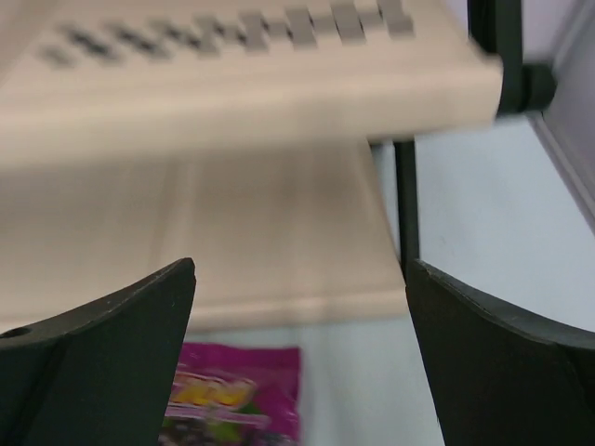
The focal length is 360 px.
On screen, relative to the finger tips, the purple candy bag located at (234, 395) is lower.
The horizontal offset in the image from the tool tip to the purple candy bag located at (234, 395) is 41 mm to the left.
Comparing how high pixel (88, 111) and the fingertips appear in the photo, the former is higher.
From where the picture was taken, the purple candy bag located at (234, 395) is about 226 mm away.
